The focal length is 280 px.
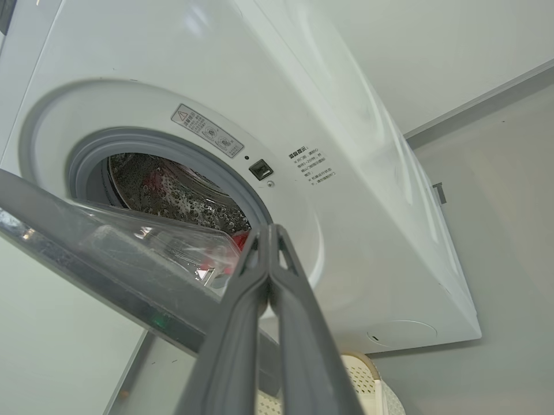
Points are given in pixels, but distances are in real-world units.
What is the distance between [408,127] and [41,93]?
0.840m

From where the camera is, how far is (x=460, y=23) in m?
0.678

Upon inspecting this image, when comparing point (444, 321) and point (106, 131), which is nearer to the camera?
point (106, 131)

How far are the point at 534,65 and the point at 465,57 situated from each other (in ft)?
0.520

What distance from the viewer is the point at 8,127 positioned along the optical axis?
1.174ft

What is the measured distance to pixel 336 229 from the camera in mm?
347

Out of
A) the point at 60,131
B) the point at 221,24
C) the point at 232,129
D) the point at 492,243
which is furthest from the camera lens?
the point at 492,243

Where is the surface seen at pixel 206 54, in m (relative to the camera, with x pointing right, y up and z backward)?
(-0.062, 0.134, -0.253)

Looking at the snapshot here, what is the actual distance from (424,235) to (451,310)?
0.119m

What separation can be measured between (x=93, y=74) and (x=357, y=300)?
0.438 meters

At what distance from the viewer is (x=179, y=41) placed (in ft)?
0.821

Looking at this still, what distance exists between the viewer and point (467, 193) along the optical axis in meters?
0.720

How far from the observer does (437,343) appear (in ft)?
1.513

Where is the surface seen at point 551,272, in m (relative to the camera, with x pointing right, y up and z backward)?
(0.460, -0.110, -0.480)

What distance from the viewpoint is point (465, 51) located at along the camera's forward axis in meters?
0.710

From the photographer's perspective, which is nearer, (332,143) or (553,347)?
(332,143)

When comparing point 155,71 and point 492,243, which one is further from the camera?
point 492,243

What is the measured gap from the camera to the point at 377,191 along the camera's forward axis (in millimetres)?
307

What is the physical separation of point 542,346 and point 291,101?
51.1 centimetres

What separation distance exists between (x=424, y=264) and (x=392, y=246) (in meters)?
0.049

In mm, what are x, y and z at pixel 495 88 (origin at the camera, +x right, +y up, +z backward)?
(544, 297, -748)

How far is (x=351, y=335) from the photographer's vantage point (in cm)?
49.1

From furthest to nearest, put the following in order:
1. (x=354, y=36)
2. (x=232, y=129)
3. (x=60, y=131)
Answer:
1. (x=354, y=36)
2. (x=60, y=131)
3. (x=232, y=129)
